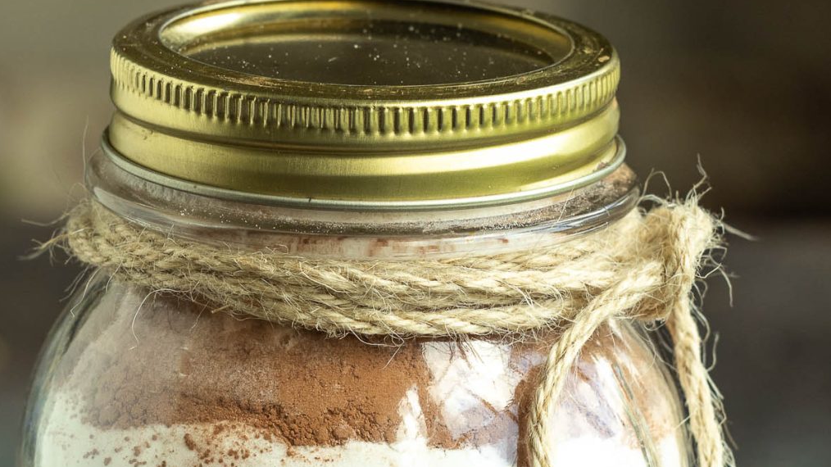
please estimate depth for the gold metal lid
520 mm

